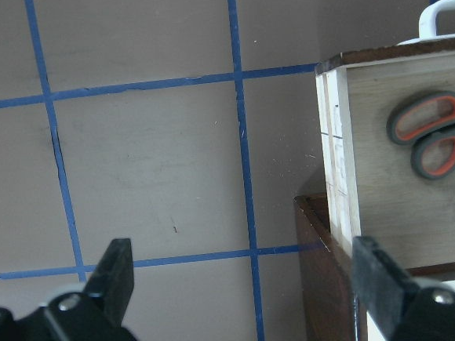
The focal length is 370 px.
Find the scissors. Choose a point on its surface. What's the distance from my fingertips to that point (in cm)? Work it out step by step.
Where the fingertips would meet: pixel (242, 240), depth: about 15.9 cm
Scissors: pixel (427, 123), depth: about 33.8 cm
Ahead = object depth - fingertip depth = 33.8 - 15.9 = 17.9 cm
Right of the fingertips: about 18.5 cm
Down from the fingertips: about -6.5 cm
Straight-line distance = sqrt(ahead^2 + right^2 + down^2) = sqrt(17.9^2 + 18.5^2 + (-6.5)^2) = 26.6 cm
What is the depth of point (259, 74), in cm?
44.9
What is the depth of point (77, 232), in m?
0.488
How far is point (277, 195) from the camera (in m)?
0.478
